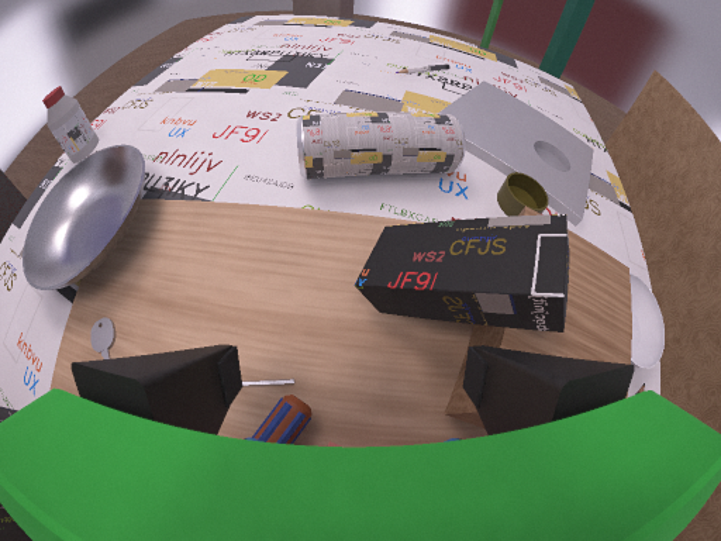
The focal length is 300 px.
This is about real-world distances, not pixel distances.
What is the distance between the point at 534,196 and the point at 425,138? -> 12.6 centimetres
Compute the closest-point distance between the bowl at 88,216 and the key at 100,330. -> 3.5 centimetres
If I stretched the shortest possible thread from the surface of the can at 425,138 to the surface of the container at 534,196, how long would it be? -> 4.3 centimetres
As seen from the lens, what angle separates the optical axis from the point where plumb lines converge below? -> 28°
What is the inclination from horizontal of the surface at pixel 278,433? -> 8°
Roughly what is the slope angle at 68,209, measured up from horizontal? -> 37°
